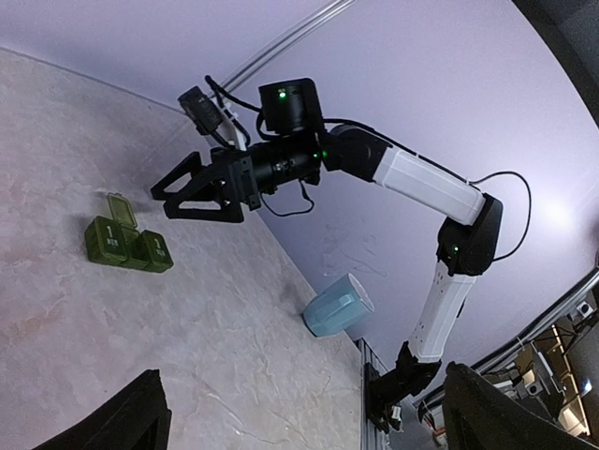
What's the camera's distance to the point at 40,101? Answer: Approximately 274 millimetres.
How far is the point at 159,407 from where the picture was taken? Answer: Approximately 88 millimetres.
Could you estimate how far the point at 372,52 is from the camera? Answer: Approximately 743 millimetres.
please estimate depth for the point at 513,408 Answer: Approximately 61 millimetres.
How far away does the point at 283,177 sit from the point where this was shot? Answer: Approximately 388 millimetres.
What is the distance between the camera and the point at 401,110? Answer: Approximately 750 millimetres.
